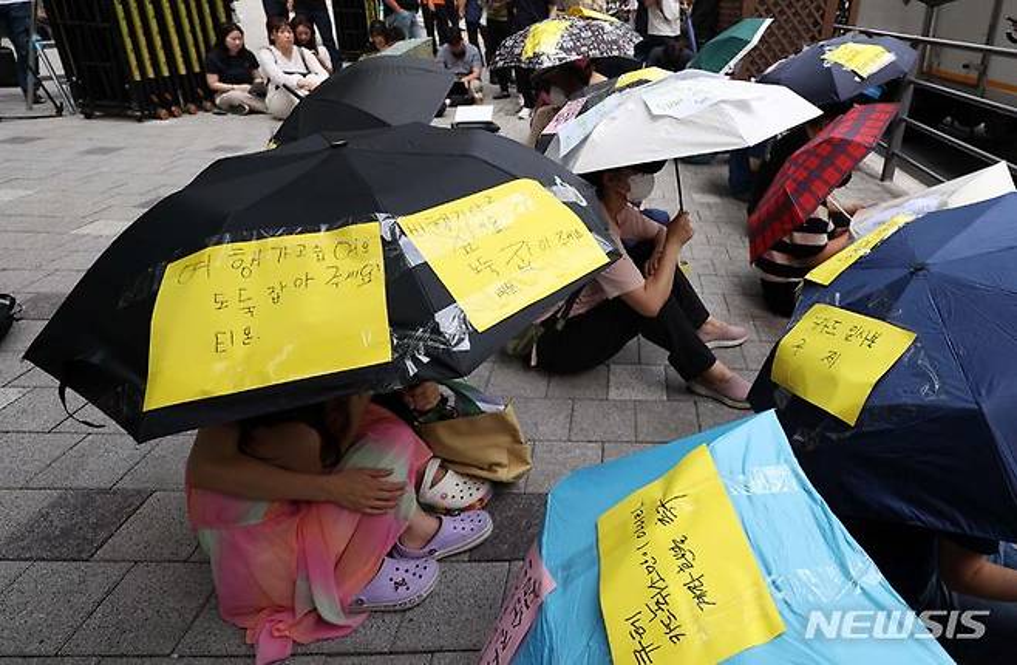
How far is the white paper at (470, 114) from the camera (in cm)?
467.2
